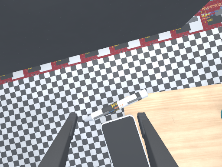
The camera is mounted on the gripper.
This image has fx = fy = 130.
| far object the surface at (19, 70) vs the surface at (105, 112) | the surface at (19, 70) |
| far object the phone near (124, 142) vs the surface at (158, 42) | the surface at (158, 42) |
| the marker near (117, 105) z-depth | 0.24 meters |
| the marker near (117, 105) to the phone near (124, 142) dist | 0.07 meters |
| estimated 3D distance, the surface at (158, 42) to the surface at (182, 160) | 0.88 meters |
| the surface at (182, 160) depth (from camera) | 0.25 meters |
